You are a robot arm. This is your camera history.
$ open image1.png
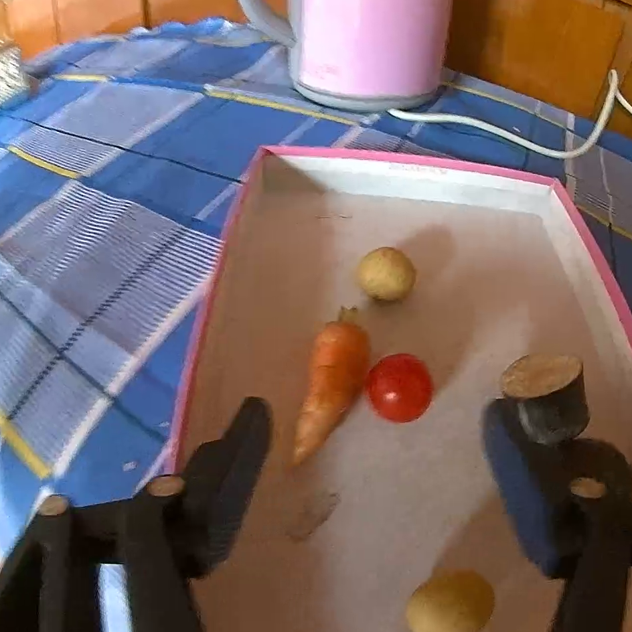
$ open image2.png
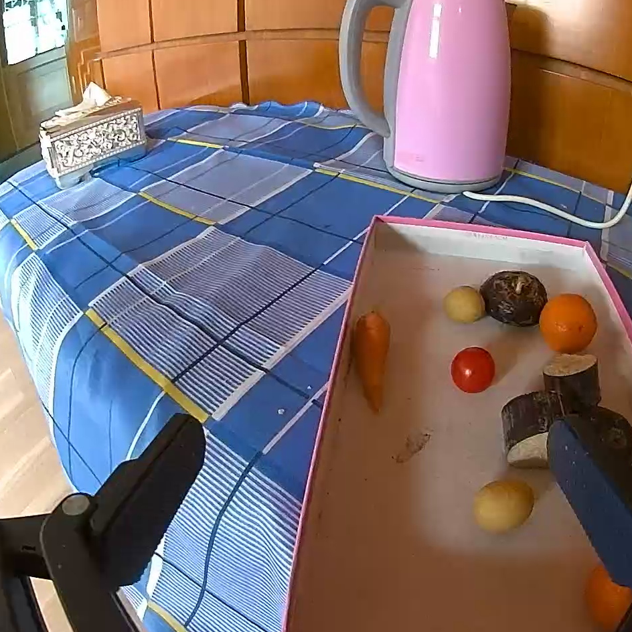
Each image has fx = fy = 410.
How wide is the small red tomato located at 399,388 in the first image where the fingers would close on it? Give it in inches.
approx. 1.0in
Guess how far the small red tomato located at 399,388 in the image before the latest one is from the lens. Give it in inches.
approx. 5.7in
